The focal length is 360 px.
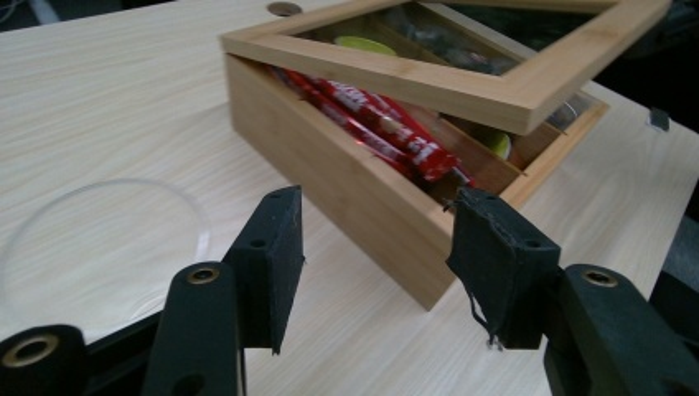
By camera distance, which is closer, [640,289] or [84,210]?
[84,210]

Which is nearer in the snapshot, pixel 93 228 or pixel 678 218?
pixel 93 228

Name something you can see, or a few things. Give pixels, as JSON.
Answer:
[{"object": "clear cup", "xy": [99, 240]}]

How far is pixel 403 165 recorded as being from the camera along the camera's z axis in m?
0.23

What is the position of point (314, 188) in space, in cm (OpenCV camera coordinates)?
(-2.7, -0.7, 27.2)

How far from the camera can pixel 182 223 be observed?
0.26m

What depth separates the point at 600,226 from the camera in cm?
31.4

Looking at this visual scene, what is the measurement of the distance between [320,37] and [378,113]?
104 millimetres

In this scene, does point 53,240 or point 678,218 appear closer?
point 53,240

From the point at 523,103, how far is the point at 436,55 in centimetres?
18.9

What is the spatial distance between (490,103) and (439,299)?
0.12 meters

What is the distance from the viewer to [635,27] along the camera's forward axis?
0.717 feet

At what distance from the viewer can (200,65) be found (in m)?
0.39

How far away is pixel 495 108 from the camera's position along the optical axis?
15.9cm

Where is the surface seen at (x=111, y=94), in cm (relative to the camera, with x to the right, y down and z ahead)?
(-22.4, -9.7, 33.4)

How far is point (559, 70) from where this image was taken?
0.589 feet

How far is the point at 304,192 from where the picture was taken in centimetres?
28.6

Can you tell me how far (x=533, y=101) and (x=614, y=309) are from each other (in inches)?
4.65
